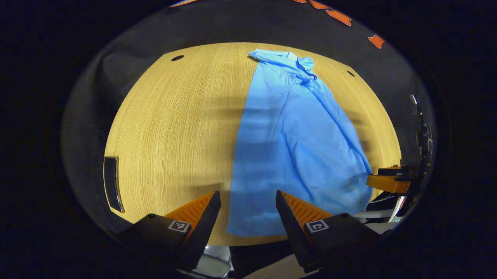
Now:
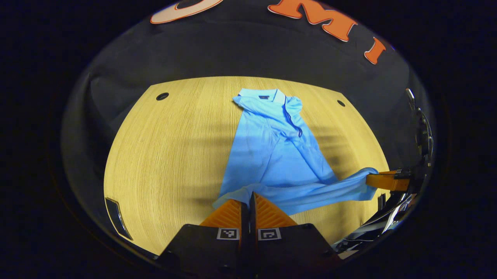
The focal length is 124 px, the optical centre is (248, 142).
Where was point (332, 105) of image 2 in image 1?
[343, 73]
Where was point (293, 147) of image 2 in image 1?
[308, 91]
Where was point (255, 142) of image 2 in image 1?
[273, 83]
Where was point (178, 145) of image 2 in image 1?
[194, 87]
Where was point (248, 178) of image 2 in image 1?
[267, 109]
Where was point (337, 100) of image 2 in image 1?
[347, 71]
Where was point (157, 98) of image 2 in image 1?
[171, 60]
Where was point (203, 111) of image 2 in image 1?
[220, 63]
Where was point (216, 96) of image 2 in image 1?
[231, 54]
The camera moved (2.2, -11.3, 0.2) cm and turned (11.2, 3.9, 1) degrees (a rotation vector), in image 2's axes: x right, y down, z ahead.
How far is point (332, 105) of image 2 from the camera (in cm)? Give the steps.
In image 1: (343, 73)
Lens distortion: too large to triangulate
Depth: about 49.1 cm
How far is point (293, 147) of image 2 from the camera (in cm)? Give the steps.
In image 1: (308, 91)
Lens distortion: too large to triangulate
Depth: about 31.1 cm
